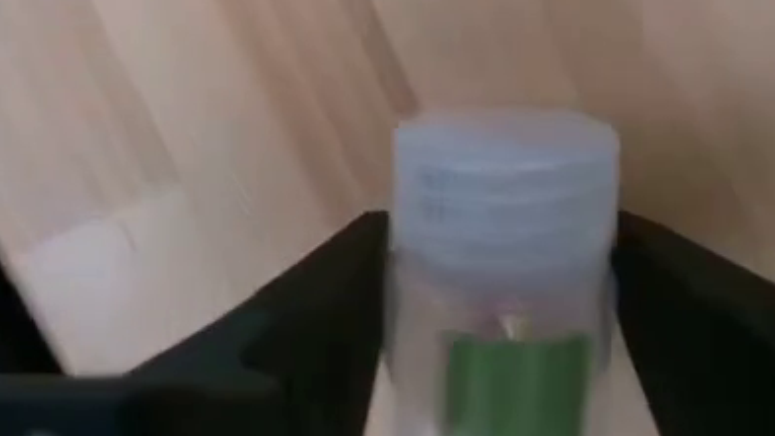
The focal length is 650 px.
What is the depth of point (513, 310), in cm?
8.7
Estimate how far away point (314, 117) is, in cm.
11.3
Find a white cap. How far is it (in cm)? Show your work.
Pixel: (507, 170)
Endpoints: (395, 193), (618, 193)
Apparent size = 618 - 395 = 223 px
True size ≈ 3.2 cm
Depth = focal length * true size / apparent size = 650 * 3.2 / 223 = 9.3 cm
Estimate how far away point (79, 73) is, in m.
0.118
